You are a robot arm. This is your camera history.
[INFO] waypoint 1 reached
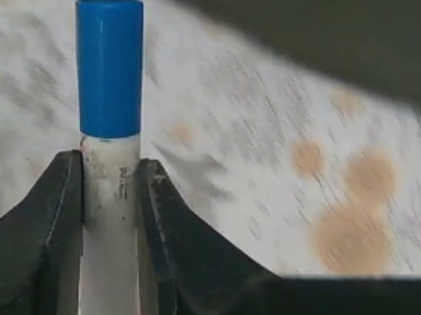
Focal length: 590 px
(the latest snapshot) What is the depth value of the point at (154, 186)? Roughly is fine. 0.12 meters
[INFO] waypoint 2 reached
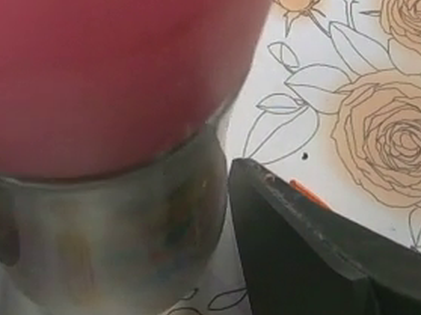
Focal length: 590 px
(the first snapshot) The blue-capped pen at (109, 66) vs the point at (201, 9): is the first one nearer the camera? yes
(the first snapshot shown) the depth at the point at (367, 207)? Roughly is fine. 0.38 meters
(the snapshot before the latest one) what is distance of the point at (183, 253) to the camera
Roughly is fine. 0.09 meters
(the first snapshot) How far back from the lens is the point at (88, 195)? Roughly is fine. 0.14 meters
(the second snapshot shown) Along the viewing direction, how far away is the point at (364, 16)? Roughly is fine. 0.18 meters
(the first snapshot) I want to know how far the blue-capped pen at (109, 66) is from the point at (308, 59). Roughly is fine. 0.27 meters
